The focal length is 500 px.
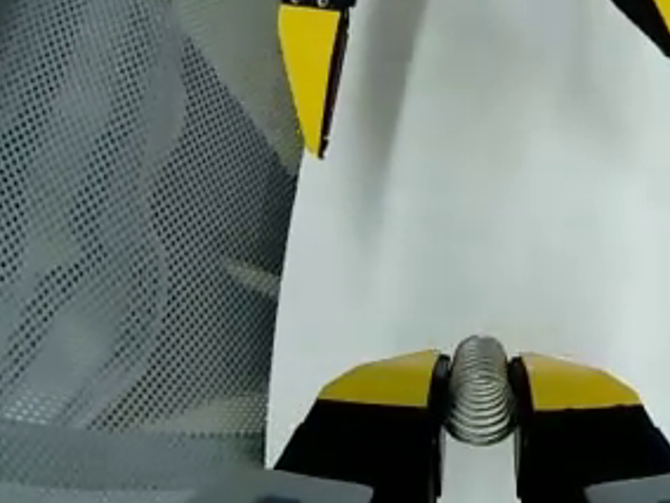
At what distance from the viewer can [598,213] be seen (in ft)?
0.667

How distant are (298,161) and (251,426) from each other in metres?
0.164

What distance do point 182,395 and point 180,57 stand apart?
0.588 feet

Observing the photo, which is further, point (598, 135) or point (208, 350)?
point (208, 350)

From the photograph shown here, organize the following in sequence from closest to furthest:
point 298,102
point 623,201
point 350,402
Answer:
point 350,402 < point 298,102 < point 623,201

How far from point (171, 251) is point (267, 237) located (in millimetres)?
66

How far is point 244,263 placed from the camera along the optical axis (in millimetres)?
289

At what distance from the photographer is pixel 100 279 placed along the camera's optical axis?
230 millimetres

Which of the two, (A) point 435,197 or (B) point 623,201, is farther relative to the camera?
(A) point 435,197

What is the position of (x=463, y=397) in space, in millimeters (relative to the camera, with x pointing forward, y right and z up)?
(107, 27, -34)

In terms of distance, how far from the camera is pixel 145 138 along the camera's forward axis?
0.808ft

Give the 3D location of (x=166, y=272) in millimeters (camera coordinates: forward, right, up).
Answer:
(256, -90, -14)

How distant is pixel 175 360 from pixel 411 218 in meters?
0.145

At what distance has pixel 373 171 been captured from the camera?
248 mm

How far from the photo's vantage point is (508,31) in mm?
235

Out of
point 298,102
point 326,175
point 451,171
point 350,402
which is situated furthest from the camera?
point 326,175

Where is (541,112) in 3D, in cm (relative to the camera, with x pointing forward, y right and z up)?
(22.1, 10.0, 6.7)

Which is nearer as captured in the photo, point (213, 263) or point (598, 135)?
point (598, 135)

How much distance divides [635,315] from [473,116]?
0.125m

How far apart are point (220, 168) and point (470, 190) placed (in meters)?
0.141

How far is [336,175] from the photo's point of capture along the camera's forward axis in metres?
0.255

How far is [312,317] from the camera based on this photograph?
246 mm

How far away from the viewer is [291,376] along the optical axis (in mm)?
245
